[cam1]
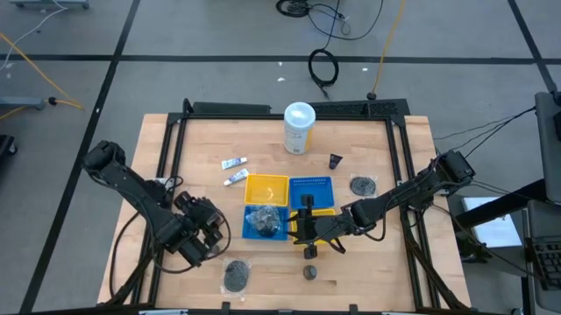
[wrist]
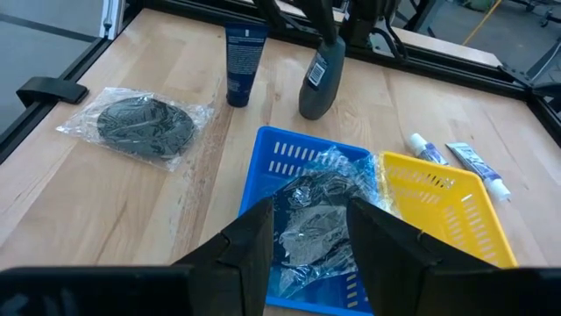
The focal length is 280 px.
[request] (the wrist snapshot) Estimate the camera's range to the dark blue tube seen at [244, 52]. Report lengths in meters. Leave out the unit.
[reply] 0.307
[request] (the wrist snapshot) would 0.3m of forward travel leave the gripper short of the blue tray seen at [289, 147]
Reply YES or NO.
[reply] NO
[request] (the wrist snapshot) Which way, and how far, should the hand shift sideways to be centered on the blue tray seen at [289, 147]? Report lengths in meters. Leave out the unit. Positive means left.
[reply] 0.003
